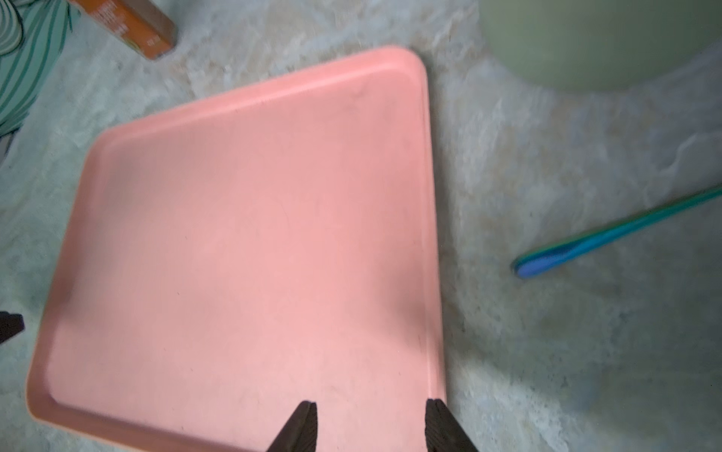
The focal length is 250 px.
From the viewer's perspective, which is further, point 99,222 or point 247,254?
point 99,222

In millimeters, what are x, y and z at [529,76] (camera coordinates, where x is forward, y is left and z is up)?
(142, -93, 78)

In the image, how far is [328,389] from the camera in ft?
0.527

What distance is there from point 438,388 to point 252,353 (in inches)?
5.12

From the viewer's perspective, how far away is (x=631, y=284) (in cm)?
11.9

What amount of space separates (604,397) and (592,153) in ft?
0.367

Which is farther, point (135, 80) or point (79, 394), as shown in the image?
point (135, 80)

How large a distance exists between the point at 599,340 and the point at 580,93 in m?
0.118

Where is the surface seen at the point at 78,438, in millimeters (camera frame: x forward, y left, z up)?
(231, 263, -182)

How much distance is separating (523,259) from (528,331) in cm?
3.4

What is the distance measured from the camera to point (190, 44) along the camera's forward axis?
26.4cm

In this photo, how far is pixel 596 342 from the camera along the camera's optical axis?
12.2cm

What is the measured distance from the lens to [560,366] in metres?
0.125

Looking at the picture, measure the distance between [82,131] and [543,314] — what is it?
0.487 meters

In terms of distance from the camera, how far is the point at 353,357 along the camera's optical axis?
0.157 m

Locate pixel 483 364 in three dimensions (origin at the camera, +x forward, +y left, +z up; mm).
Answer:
(136, -64, -70)

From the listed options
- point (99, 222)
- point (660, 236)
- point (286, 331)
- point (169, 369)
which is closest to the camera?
point (660, 236)

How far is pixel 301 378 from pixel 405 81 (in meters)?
0.196

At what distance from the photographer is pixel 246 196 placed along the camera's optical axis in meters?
0.199

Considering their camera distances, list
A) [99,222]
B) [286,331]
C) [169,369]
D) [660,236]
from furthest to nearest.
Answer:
[99,222], [169,369], [286,331], [660,236]

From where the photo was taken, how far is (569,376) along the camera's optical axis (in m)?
0.124

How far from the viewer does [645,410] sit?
11.5 centimetres

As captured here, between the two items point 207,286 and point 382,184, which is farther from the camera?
point 207,286
